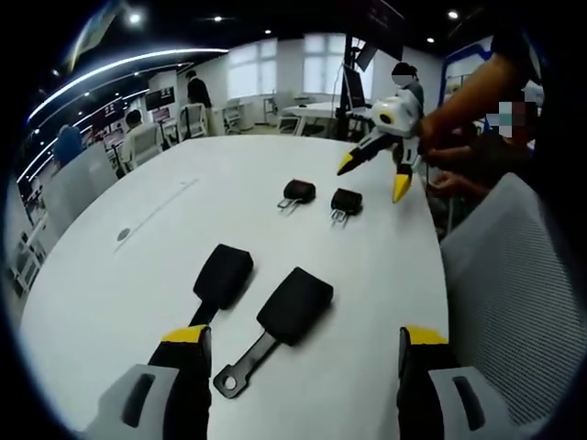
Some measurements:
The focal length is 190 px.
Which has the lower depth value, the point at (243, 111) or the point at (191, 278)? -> the point at (191, 278)
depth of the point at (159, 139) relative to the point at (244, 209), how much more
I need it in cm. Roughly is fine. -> approximately 129 cm
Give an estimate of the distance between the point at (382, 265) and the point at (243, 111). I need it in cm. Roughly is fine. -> approximately 444 cm
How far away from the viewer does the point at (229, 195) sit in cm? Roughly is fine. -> approximately 37 cm
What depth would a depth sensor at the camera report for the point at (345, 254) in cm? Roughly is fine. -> approximately 26 cm
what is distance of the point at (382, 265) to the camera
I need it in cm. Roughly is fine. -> approximately 24 cm
